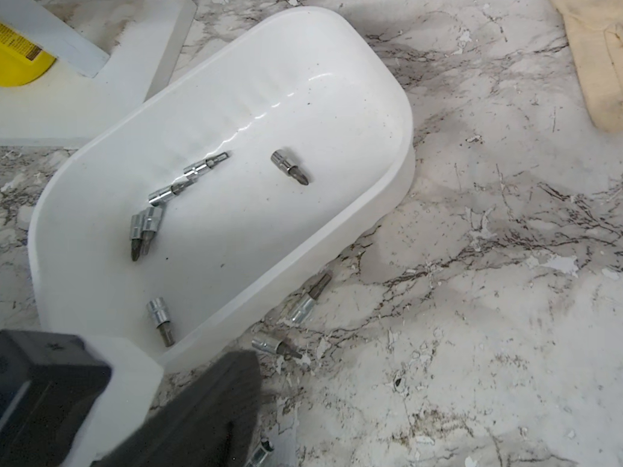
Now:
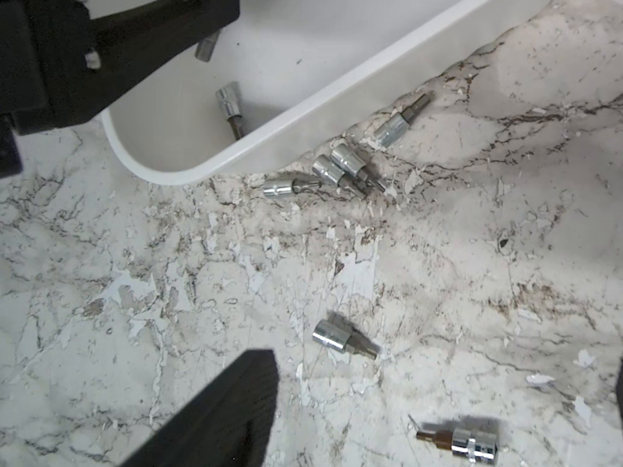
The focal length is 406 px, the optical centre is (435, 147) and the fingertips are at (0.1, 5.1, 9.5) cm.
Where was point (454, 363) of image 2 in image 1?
out of view
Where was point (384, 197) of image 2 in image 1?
[300, 366]
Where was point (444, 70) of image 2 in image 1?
[340, 252]
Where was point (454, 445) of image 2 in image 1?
out of view
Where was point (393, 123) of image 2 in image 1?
[303, 302]
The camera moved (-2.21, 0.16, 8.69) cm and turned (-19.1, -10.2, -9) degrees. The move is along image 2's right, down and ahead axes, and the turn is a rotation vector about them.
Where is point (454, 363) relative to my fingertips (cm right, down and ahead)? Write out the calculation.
In image 1: out of view, so can't triangulate
Estimated depth ≈ 19.5 cm
Right of the camera ≈ 0.9 cm
Down from the camera ≈ 9.7 cm
Offset = (right, down, depth) - fingertips = (0.9, 9.7, 19.5) - (0.1, 5.1, 9.5) = (0.8, 4.6, 10.0) cm
Would the fingertips close on that exact spot? no
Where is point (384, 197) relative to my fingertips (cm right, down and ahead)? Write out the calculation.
In image 1: (300, 366)
Lens distortion: small, but non-square pixels can throw off triangulation
Estimated depth ≈ 21.6 cm
Right of the camera ≈ -2.7 cm
Down from the camera ≈ 2.5 cm
Offset = (right, down, depth) - fingertips = (-2.7, 2.5, 21.6) - (0.1, 5.1, 9.5) = (-2.8, -2.6, 12.1) cm
Would the fingertips close on that exact spot? no
